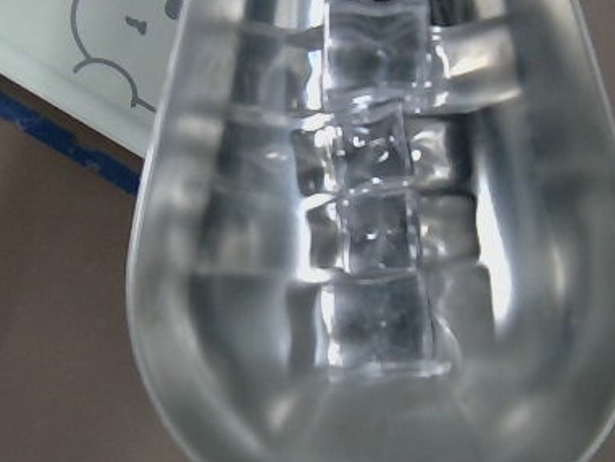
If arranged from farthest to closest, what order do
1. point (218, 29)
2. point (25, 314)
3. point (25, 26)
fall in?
point (25, 314) → point (25, 26) → point (218, 29)

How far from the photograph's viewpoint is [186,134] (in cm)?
14.9

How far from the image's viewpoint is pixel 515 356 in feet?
0.46

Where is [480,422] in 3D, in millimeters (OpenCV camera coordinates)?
(31, 35, 135)

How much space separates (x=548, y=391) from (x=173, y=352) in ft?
0.23

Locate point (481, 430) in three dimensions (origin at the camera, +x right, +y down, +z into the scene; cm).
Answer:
(3.2, 3.6, 13.4)

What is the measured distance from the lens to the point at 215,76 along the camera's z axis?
5.99 inches

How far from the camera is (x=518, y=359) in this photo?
13.9 centimetres

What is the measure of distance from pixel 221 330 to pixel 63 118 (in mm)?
207

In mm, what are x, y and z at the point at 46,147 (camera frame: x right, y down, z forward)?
(-111, -35, 321)

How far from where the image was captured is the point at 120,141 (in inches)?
12.45

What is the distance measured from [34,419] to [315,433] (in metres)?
0.26

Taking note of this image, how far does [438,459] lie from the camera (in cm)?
13.1

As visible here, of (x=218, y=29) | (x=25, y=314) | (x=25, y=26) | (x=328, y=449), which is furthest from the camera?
(x=25, y=314)

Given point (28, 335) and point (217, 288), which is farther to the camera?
point (28, 335)

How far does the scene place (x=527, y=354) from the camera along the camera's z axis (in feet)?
0.46

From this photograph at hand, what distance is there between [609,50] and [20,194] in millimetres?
258

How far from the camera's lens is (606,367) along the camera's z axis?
135 millimetres

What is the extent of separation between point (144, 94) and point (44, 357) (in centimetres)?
12.9

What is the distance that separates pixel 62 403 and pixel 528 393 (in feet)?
0.87

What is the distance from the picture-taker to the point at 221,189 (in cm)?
15.0

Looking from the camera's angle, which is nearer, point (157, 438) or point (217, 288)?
point (217, 288)
